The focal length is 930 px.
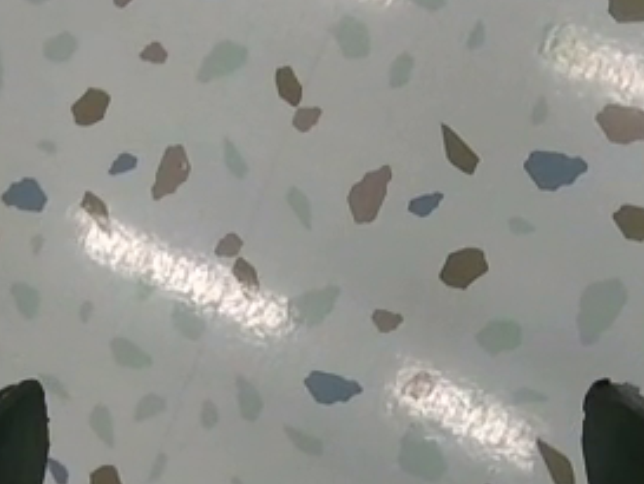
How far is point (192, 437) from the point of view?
1.078 feet

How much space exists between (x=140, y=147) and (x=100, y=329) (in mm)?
68

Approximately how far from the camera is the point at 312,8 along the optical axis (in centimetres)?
31.2

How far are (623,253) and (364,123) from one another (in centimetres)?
9.3

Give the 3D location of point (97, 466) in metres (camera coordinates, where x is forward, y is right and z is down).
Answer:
(0.340, -0.083, 0.083)

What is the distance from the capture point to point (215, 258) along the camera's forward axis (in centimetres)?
32.4

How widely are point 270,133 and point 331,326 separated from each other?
69 mm

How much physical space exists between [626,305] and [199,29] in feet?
0.56

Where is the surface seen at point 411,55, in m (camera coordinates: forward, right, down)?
(0.304, 0.029, -0.060)

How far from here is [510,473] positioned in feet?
0.98

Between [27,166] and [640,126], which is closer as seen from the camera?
[640,126]

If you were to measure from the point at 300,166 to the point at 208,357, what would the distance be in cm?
7.4

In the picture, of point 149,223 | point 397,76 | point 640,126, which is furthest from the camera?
point 149,223

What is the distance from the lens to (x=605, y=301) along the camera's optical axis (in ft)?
0.95

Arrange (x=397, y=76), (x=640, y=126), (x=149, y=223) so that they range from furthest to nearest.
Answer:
1. (x=149, y=223)
2. (x=397, y=76)
3. (x=640, y=126)

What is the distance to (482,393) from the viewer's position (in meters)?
0.30

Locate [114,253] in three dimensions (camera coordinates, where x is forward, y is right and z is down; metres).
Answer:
(0.335, -0.075, 0.005)

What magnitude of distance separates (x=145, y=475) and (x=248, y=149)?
12.4 centimetres

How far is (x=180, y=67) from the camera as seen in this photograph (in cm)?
32.6

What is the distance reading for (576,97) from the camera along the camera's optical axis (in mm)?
290

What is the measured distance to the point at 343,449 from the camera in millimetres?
314

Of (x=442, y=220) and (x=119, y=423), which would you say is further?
(x=119, y=423)

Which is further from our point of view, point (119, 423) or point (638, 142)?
point (119, 423)
